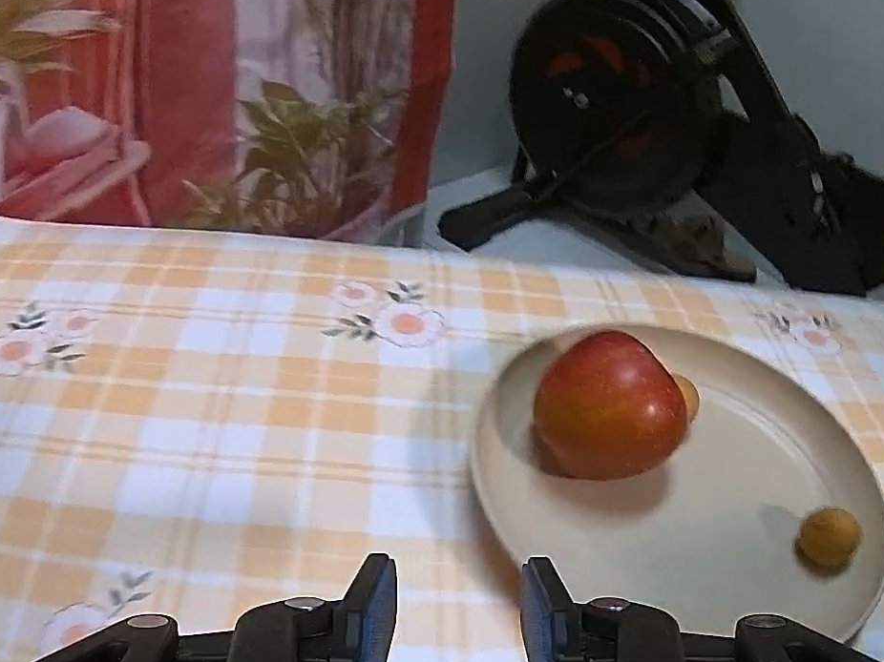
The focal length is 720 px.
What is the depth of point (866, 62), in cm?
110.0
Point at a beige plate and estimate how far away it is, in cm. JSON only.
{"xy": [694, 539], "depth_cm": 29.3}
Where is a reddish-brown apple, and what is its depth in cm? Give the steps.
Position in the image: (609, 409)
Endpoints: (563, 353), (650, 470)
Size in the image = √((650 - 563)² + (470 - 353)²) = 146 px
Actual size ≈ 6.1 cm
Depth = focal length × actual size / size in the image = 720 × 6.1 / 146 = 30.1 cm
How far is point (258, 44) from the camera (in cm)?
65.6
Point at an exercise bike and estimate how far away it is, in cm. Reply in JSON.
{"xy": [624, 125], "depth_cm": 125.0}
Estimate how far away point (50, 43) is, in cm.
45.7
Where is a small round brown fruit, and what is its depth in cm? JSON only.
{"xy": [831, 534], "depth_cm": 27.3}
